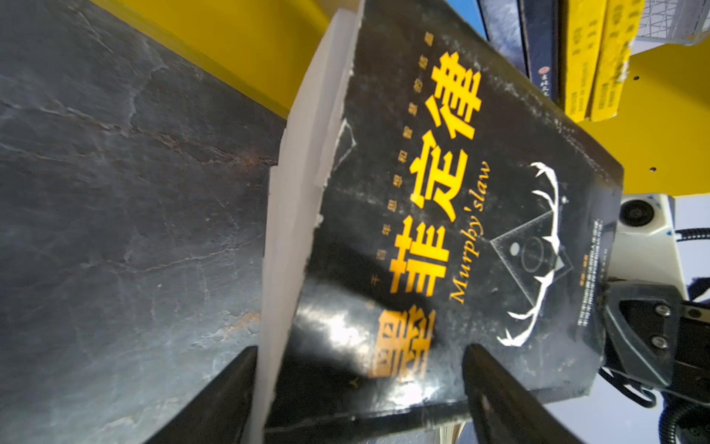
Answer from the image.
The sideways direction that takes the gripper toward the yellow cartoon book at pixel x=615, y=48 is right.
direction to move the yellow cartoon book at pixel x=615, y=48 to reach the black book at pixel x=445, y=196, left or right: left
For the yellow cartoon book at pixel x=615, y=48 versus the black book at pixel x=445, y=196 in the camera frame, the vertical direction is up.
